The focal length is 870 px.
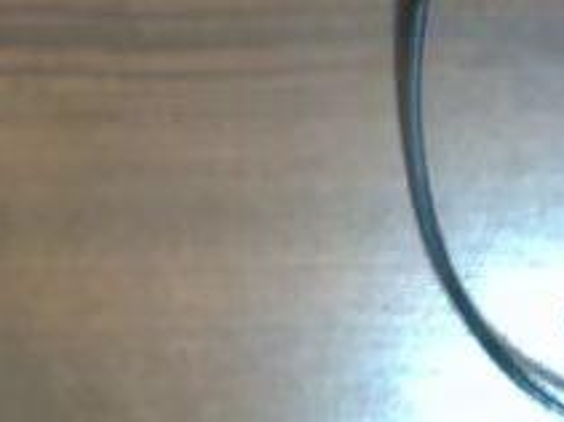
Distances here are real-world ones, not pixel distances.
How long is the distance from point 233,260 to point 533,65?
0.399 feet

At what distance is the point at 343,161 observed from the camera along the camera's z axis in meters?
0.309

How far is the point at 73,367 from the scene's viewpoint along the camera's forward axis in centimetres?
33.1

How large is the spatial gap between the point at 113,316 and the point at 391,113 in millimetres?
126

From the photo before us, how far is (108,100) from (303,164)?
0.071 meters

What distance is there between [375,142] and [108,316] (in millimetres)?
118

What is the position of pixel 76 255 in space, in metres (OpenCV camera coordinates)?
(-0.076, 0.016, 0.314)

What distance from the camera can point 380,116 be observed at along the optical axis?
30.5 centimetres

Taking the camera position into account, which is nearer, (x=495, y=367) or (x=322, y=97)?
(x=322, y=97)

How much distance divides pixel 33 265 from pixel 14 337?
0.032 metres

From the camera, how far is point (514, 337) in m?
0.342

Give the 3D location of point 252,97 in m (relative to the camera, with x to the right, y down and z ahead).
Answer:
(-0.011, -0.038, 0.298)

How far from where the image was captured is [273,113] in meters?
0.301

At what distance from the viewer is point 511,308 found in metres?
0.337

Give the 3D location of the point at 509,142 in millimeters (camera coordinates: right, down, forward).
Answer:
(77, -23, 312)

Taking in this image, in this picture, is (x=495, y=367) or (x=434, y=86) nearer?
(x=434, y=86)

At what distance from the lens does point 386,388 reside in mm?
346

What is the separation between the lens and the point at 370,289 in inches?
12.96

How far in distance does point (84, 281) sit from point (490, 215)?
0.150 meters

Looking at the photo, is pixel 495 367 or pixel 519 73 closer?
pixel 519 73

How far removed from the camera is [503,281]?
332 mm
